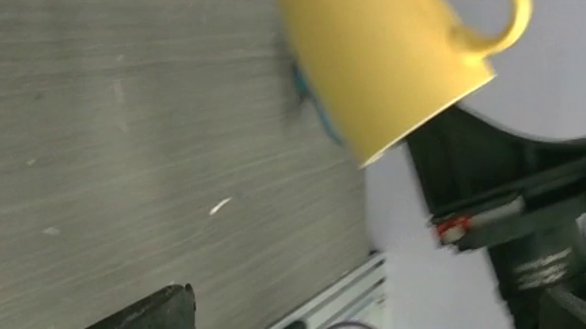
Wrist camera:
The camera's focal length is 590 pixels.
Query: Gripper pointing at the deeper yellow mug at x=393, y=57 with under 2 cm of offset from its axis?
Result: no
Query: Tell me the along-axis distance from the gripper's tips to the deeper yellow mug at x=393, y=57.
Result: 5.8 in
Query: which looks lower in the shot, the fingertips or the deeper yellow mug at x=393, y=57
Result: the fingertips
